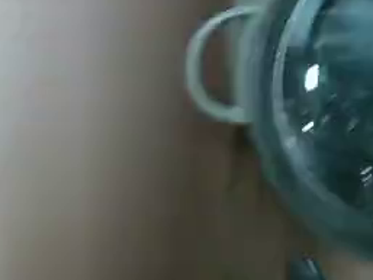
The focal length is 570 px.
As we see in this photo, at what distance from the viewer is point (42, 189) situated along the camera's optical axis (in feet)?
1.593

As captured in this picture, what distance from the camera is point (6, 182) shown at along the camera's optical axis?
1.582 feet

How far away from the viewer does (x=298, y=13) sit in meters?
0.322

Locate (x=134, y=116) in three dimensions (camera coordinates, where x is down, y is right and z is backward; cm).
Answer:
(-2.0, -4.3, -46.4)

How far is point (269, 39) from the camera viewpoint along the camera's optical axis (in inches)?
12.20

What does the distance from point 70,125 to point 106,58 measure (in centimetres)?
6.5

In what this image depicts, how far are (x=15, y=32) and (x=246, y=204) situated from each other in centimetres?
24.0

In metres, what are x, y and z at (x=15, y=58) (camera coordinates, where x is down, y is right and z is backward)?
(-0.066, -0.139, -0.445)

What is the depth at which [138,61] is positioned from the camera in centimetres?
44.8

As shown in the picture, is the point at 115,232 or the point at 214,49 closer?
the point at 214,49

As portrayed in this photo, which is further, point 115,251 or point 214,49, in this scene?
point 115,251

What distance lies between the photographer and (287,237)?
506 mm

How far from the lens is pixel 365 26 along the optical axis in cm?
36.7

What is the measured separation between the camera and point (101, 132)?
18.45 inches

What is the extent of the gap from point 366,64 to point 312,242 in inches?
7.64

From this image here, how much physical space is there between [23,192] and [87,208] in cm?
5.7

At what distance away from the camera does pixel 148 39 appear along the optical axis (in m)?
0.442

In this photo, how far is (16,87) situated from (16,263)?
0.538ft

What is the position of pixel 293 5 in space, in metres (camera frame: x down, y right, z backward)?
(-0.074, 0.059, -0.307)

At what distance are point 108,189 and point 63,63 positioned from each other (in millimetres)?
116
